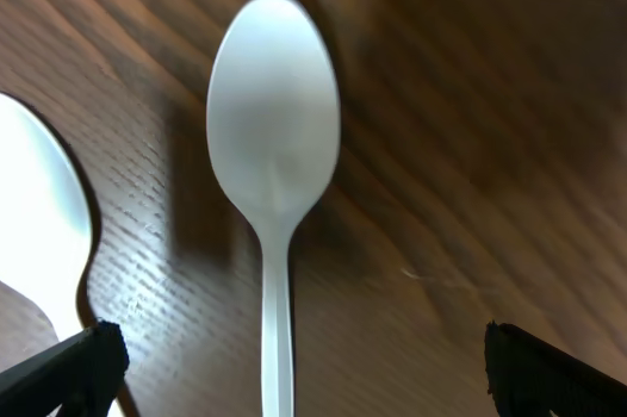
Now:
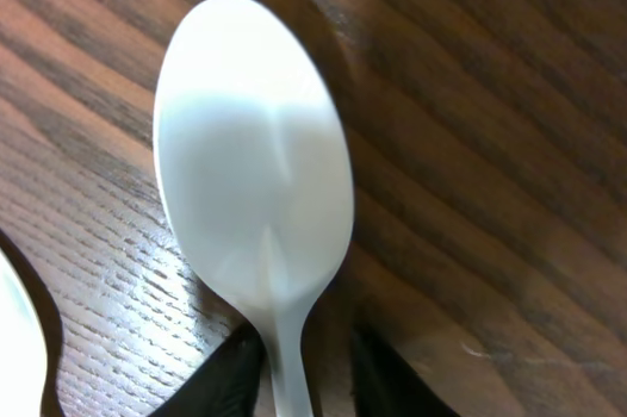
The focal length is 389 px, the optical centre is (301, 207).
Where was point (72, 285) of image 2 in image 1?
[116, 193]
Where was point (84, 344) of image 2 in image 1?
[117, 243]
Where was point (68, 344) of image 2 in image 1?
[104, 243]
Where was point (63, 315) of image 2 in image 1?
[105, 217]
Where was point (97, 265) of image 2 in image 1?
[138, 178]
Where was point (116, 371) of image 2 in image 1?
[139, 267]
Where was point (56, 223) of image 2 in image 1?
[113, 142]
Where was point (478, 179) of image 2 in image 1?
[421, 145]
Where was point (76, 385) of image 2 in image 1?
[105, 277]
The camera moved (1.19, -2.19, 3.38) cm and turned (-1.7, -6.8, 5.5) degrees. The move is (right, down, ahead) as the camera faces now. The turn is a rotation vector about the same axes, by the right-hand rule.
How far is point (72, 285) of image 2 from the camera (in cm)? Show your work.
Same point in image 1: (116, 193)
Lens distortion: small
Without the rotation = (116, 193) rotated by (1.7, 6.8, -5.5) degrees = (169, 197)
Disparity in x = 169 − 72 = 97 px
Pixels from centre = 169 − 301 = -132 px
Depth = (focal length × move right − pixels from centre × move ahead) ÷ disparity = (389 × 1.19 − (-132) × 3.38) ÷ 97 = (462.91 − (-446.16)) ÷ 97 = 909.07 ÷ 97 = 9.4 cm
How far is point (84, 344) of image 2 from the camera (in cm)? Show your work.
Same point in image 1: (117, 243)
Lens distortion: small
Without the rotation = (117, 243) rotated by (1.7, 6.8, -5.5) degrees = (175, 244)
Disparity in y = 244 − 344 = -100 px
Pixels from centre = 244 − 207 = 37 px
Depth = (focal length × move down − pixels from centre × move ahead) ÷ disparity = (389 × (-2.19) − 37 × 3.38) ÷ (-100) = (-851.91 − 125.06) ÷ (-100) = -976.97 ÷ (-100) = 9.8 cm
